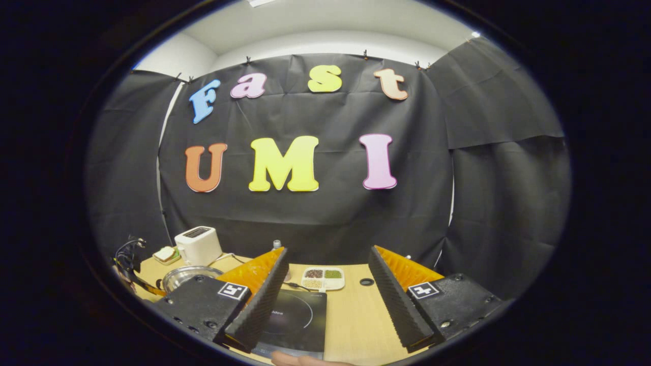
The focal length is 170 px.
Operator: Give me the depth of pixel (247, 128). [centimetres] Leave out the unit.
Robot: 77.9
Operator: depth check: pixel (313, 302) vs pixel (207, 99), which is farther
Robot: pixel (207, 99)
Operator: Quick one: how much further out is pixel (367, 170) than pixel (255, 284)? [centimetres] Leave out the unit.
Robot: 68.7
